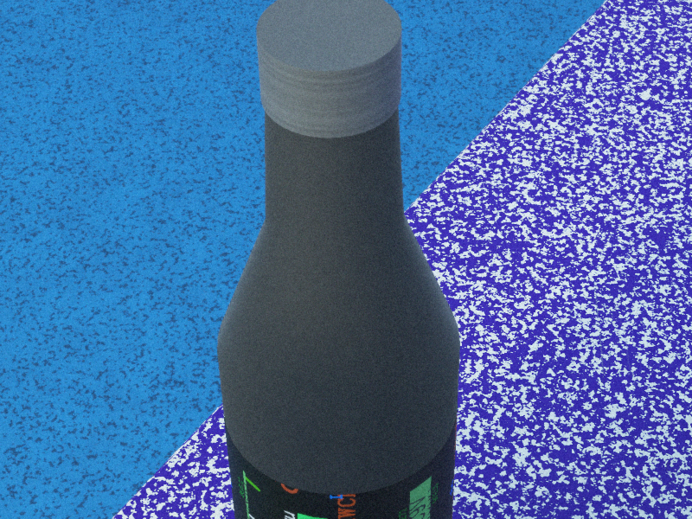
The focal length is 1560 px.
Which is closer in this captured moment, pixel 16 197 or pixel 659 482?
pixel 659 482

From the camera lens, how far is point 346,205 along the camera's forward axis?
0.334m

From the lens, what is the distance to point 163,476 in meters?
0.530

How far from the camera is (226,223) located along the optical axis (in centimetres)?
203.1

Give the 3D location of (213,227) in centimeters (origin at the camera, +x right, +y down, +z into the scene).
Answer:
(-17.3, -4.2, 202.7)

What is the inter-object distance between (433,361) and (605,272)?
0.803 ft

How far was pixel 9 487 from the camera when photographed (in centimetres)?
172.1

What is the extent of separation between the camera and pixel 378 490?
1.246ft

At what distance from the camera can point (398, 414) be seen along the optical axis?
36.5cm

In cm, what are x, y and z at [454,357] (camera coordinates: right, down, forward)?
(2.6, 2.4, 37.7)

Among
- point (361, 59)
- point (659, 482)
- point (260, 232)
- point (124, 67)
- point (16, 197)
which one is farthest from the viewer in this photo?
point (124, 67)

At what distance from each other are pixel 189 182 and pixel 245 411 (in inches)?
68.30

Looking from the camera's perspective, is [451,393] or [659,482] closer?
[451,393]

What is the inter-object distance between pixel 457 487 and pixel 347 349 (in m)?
0.183

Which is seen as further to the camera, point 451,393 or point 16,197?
point 16,197

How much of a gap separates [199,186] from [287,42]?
1780 mm

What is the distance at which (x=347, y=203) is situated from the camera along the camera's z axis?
33.4cm

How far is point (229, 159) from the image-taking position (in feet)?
6.975

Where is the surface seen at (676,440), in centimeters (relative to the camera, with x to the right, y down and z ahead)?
(11.4, 6.3, 53.7)

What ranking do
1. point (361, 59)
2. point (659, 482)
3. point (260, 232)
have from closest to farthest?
1. point (361, 59)
2. point (260, 232)
3. point (659, 482)

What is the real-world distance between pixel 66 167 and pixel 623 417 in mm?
1656

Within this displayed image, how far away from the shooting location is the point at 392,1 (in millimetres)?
2396

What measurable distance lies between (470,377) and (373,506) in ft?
0.597
